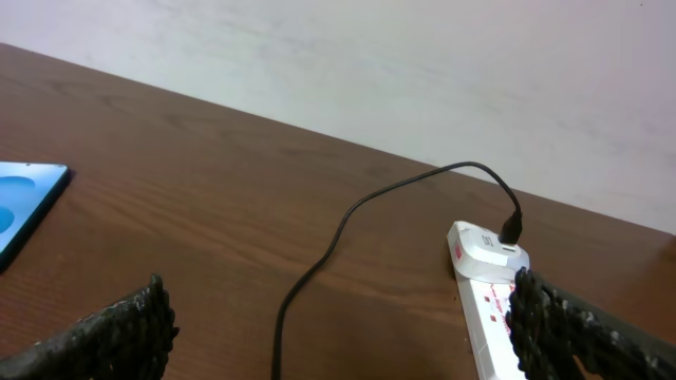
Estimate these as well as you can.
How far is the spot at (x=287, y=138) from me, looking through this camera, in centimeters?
Approximately 56.6 centimeters.
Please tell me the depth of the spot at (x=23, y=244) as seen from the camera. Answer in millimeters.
The spot at (x=23, y=244) sits about 281 millimeters away.
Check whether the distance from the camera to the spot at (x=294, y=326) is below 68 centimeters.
Yep.
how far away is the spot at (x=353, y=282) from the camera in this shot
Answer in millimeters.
It's roughly 329 millimeters from the lens.
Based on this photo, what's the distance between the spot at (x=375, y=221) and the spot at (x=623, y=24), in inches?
Roughly 17.7 inches.
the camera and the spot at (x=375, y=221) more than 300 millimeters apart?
Yep.
